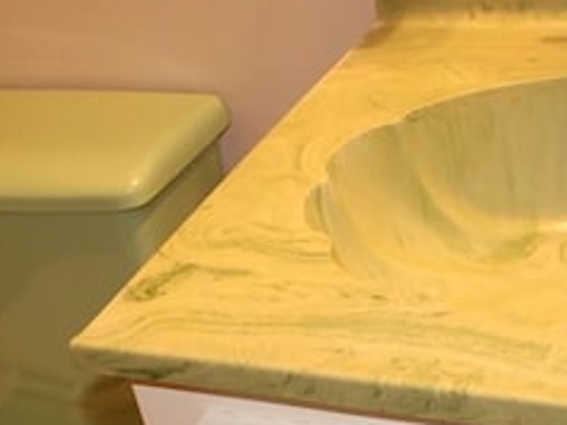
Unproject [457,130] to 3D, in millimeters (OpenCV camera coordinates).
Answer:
(153, -71, 995)

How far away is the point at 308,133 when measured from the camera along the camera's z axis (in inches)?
37.8

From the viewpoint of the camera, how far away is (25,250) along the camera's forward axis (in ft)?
4.05

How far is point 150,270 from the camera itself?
2.66 feet

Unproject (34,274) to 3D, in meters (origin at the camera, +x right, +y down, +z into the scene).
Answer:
(-0.27, 0.07, 1.25)

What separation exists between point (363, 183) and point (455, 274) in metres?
0.11

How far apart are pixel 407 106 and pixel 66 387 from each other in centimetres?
59

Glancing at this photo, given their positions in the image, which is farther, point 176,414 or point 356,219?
point 356,219

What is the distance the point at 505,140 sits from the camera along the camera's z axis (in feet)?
3.31

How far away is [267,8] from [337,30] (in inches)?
3.2

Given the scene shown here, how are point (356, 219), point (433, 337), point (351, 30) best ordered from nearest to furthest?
point (433, 337) → point (356, 219) → point (351, 30)

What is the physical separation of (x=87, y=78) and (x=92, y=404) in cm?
39

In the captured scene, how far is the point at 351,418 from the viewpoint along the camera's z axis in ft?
2.36

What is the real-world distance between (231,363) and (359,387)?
0.28 ft

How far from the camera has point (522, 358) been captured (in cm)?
65

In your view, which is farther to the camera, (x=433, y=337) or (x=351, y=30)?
(x=351, y=30)

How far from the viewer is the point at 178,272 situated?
31.4 inches

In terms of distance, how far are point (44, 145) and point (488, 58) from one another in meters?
0.49

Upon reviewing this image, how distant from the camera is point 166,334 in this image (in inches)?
28.8

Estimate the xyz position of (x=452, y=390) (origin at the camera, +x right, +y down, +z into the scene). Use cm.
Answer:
(10, 10, 63)

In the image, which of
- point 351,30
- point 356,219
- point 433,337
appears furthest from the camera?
point 351,30

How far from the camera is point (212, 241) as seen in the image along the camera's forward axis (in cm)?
82

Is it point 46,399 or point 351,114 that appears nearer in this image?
point 351,114
